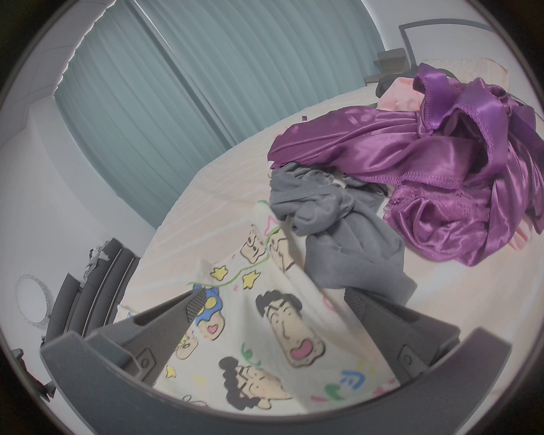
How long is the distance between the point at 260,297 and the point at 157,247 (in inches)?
16.61

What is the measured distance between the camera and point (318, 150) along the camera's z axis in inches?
6.01

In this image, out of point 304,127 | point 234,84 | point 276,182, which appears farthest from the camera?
point 234,84

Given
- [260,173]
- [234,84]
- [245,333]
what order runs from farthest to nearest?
[234,84] > [260,173] > [245,333]

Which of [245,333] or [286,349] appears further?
[245,333]

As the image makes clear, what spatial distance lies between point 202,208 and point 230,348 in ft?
1.113

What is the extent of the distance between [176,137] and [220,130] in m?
0.445

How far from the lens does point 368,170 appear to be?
113 millimetres

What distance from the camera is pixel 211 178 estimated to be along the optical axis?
567mm

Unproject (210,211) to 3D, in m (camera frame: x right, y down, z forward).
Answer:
(-0.139, -0.013, 0.316)

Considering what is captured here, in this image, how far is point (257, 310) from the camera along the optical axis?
0.100 metres

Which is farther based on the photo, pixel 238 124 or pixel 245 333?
pixel 238 124

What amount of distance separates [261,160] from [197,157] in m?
1.198

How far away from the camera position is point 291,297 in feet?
0.280

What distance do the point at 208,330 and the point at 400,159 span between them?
21.7 centimetres

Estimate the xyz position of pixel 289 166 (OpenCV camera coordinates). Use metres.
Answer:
(0.022, -0.062, 0.175)

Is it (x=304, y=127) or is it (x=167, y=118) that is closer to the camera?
(x=304, y=127)

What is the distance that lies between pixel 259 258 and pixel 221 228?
0.129m

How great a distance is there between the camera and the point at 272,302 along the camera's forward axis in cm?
9.5

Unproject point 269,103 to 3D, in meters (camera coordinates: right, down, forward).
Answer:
(-0.024, -0.936, 1.017)

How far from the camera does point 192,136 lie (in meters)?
1.130

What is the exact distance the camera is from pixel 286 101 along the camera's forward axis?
40.10 inches

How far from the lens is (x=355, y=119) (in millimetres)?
135
